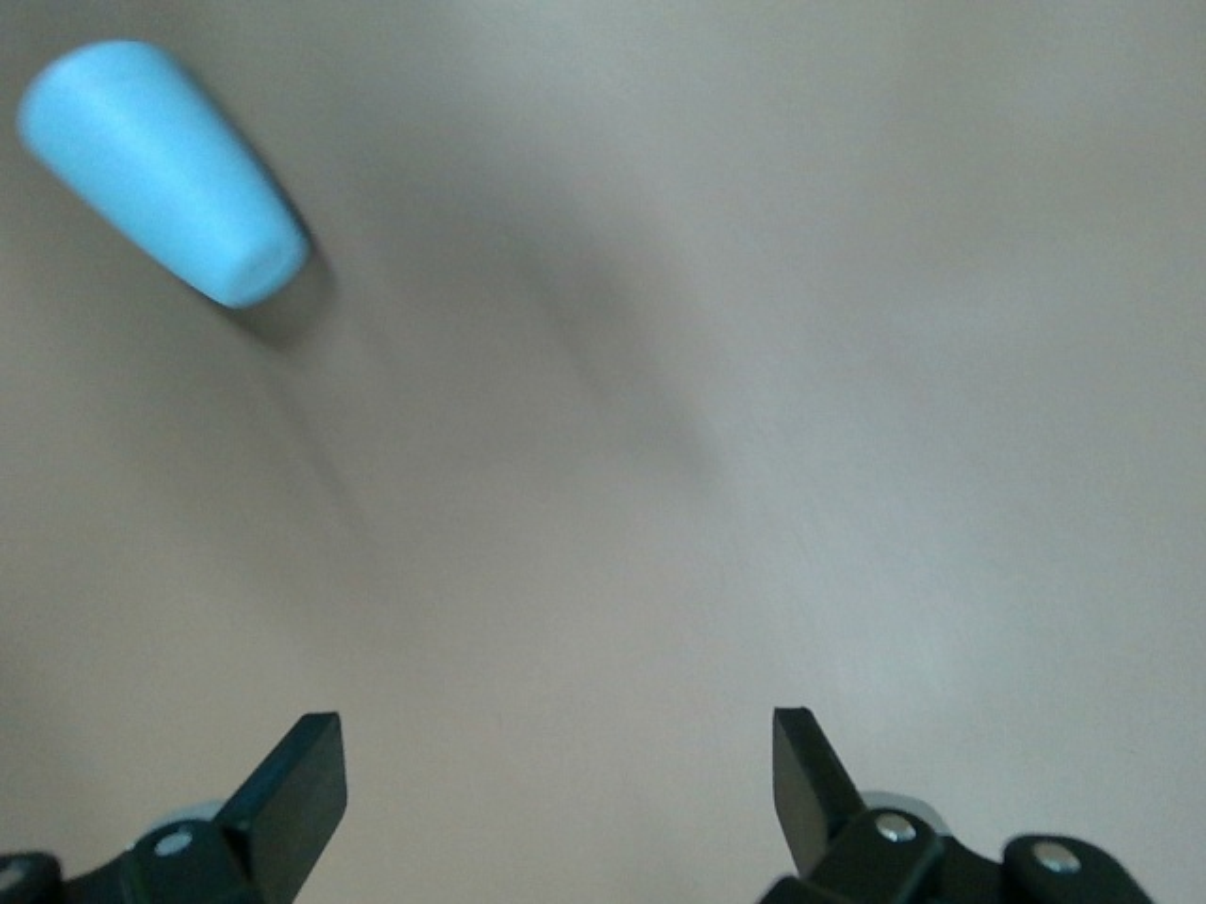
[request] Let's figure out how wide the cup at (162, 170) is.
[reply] Around 7.6 centimeters.
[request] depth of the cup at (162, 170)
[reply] Around 32.7 centimeters.
